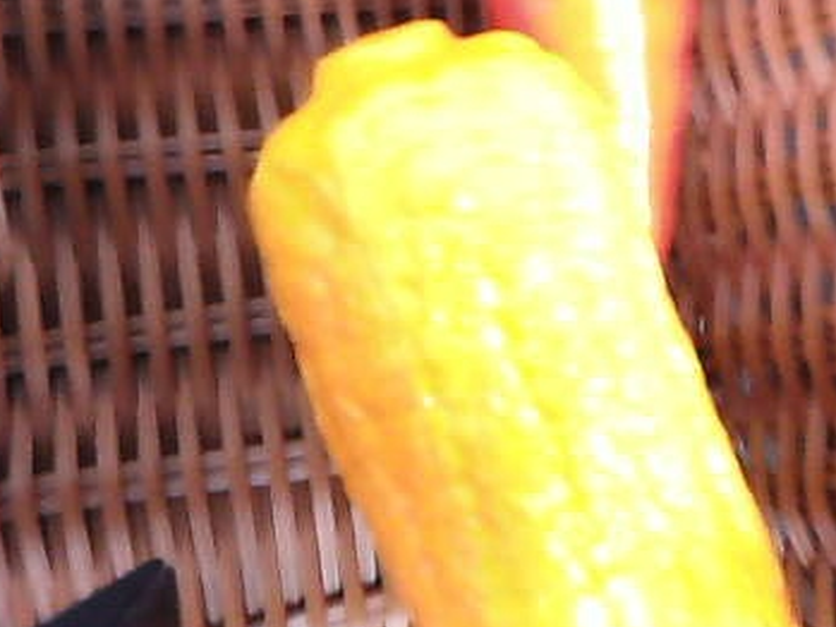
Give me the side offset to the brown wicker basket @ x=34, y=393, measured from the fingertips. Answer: To be in line with the brown wicker basket @ x=34, y=393, the fingertips should slide 0.068 m left.
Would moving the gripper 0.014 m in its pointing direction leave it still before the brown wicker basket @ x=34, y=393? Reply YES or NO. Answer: YES
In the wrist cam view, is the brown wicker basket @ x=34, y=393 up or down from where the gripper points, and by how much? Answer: In the wrist view, the vertical jog that puts the tool tip in line with the brown wicker basket @ x=34, y=393 is 0.009 m up.
